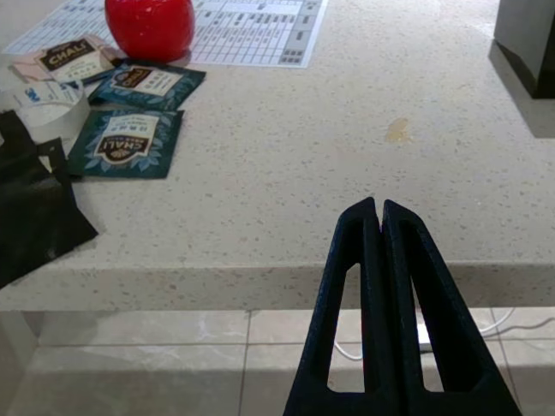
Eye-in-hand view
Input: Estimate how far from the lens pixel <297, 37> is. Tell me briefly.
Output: 0.579 m, roughly.
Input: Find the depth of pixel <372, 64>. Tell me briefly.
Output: 0.523 m, roughly.
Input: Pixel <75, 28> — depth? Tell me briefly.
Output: The camera is 0.609 m from pixel <75, 28>.
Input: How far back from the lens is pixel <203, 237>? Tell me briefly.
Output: It's 0.339 m away.
